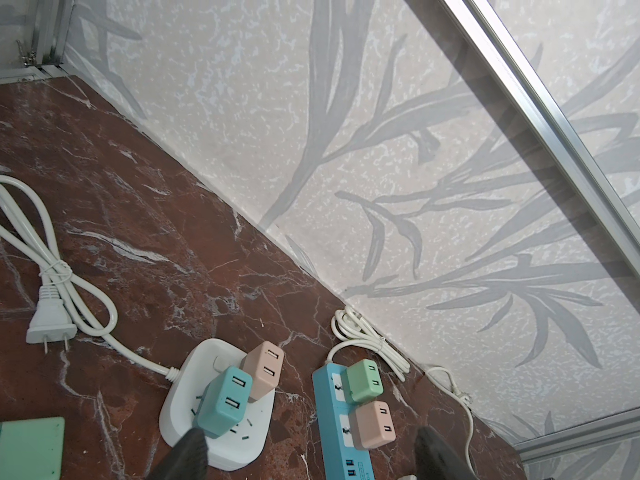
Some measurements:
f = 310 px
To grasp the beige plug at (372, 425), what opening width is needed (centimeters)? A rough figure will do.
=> 5 cm
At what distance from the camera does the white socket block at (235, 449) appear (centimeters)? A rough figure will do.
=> 27 cm
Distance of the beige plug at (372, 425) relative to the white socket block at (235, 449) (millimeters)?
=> 161 mm
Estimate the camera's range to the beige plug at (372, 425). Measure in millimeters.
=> 355 mm
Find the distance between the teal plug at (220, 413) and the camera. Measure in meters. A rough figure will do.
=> 0.24 m
